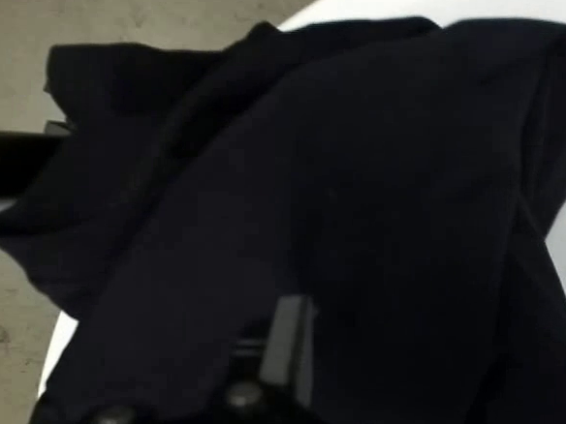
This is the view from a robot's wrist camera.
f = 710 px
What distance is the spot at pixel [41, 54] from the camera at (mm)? Approx. 1387 millimetres
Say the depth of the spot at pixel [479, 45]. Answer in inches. Approx. 11.9 inches
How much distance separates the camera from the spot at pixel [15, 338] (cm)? Approx. 137.6 centimetres
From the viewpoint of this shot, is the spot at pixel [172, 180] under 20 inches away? Yes
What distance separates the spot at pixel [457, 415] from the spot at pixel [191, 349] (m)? Approx. 0.087 metres
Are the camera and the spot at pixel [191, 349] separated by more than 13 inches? No
